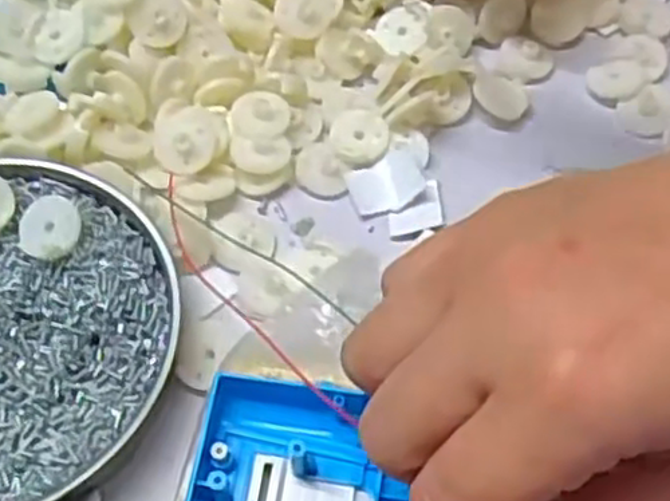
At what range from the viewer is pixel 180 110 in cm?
34.3

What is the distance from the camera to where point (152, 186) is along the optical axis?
340mm

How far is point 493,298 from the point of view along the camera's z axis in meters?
0.189

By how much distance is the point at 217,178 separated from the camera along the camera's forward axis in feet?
1.138

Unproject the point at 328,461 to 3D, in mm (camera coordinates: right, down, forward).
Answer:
(-2, 60, 254)

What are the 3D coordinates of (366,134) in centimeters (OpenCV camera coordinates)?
(1.2, -4.6, 35.4)

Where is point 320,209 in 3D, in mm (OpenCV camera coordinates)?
(-5, -16, 343)

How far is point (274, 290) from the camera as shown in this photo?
0.317 metres

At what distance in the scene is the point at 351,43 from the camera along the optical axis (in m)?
0.371

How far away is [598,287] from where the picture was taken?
17.8 cm

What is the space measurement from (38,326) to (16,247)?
0.098 ft

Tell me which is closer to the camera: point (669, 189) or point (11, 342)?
point (669, 189)

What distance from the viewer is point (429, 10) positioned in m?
0.378

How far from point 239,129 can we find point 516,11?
0.132 m

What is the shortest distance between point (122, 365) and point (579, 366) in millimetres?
180

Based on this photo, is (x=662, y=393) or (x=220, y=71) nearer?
(x=662, y=393)

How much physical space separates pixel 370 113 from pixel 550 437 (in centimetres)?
21.0

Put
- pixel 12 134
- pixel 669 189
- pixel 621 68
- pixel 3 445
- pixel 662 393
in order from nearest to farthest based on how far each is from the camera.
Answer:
1. pixel 662 393
2. pixel 669 189
3. pixel 3 445
4. pixel 12 134
5. pixel 621 68

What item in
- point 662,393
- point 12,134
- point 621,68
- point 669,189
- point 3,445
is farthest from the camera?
point 621,68

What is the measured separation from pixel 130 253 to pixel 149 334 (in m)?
0.030

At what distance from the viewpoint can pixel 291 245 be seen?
1.103ft

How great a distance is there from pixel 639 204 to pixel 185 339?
0.551ft

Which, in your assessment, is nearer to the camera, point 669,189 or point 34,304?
point 669,189
